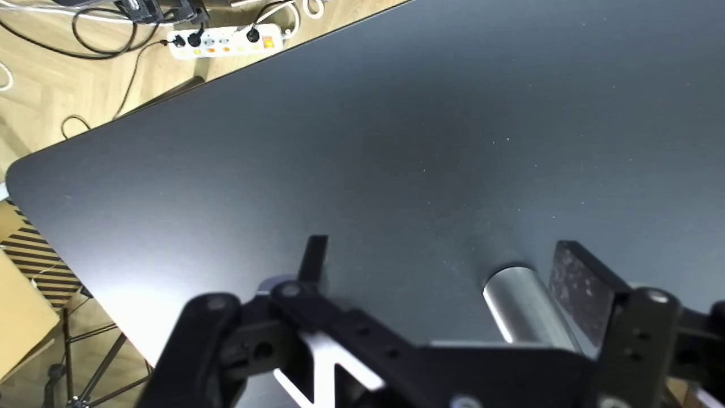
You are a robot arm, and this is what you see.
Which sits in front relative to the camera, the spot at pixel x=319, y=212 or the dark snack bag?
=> no dark snack bag in this image
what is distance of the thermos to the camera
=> around 23 inches
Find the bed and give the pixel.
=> not in the image
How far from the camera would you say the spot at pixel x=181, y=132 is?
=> around 22 inches
